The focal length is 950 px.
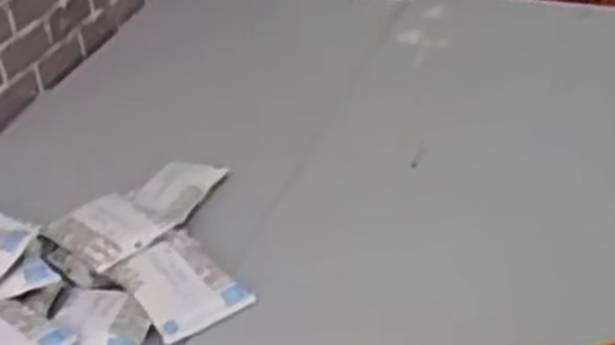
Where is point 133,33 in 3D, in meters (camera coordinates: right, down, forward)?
(-0.260, -0.206, 1.463)

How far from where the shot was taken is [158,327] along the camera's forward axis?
2.932ft

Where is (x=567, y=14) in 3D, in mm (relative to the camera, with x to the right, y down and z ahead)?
(372, -225, 1368)

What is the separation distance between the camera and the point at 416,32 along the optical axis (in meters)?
1.375

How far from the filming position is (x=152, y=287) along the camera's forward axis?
3.037 feet

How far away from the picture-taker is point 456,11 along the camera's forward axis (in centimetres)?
141.6

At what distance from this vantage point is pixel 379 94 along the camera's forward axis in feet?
4.325

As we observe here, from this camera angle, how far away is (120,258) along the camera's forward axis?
947mm

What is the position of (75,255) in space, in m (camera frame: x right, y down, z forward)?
(-0.238, 0.087, 0.981)

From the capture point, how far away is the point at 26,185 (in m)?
1.246

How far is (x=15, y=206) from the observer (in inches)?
47.91

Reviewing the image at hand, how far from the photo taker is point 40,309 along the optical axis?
0.902 meters
